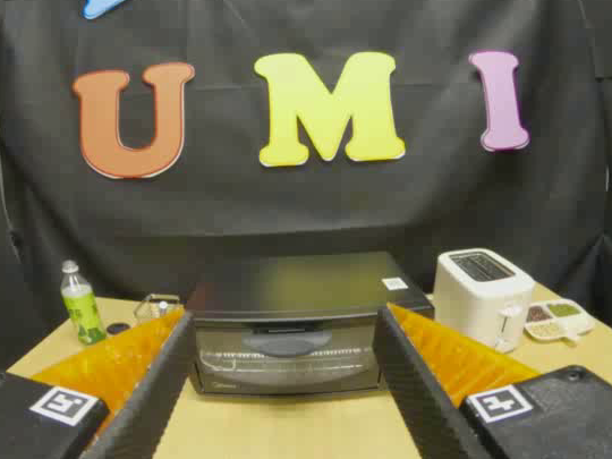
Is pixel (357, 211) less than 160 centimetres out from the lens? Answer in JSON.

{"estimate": true}

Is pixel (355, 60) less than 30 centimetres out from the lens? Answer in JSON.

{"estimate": false}

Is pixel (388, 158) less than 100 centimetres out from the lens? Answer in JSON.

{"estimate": true}

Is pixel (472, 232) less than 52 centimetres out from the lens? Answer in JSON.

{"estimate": false}

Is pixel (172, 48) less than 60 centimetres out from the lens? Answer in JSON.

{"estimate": false}

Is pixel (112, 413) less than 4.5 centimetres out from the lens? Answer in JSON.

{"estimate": false}

